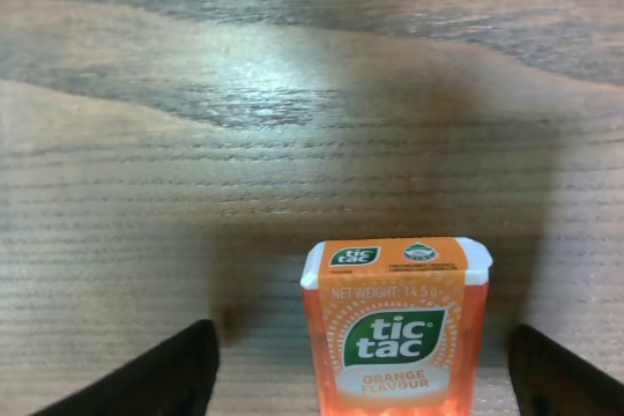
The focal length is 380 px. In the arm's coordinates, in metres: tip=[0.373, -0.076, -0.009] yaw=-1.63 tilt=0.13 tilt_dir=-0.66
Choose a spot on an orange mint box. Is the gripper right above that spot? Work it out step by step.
Orange mint box: pixel (392, 335)
Going straight down, the gripper lands at: (357, 347)
Offset right in the picture ~ 0.007 m
Offset up in the picture ~ 0.017 m
Picture right, in the arm's axes = (cos(yaw), sin(yaw)) = (cos(-1.63), sin(-1.63)) = (-0.059, -0.998)
Picture up, in the arm's axes = (-sin(yaw), cos(yaw)) = (0.998, -0.059)
Move = offset right * picture right + offset up * picture up = 0.007 * (-0.059, -0.998) + 0.017 * (0.998, -0.059) = (0.017, -0.008) m
Goal = tip + move = (0.373, -0.076) + (0.017, -0.008) = (0.390, -0.084) m
Length of the move = sqrt(0.017**2 + (-0.008)**2) = 0.019 m
Lined up (within 0.02 m)? 0.019 < 0.02, so yes
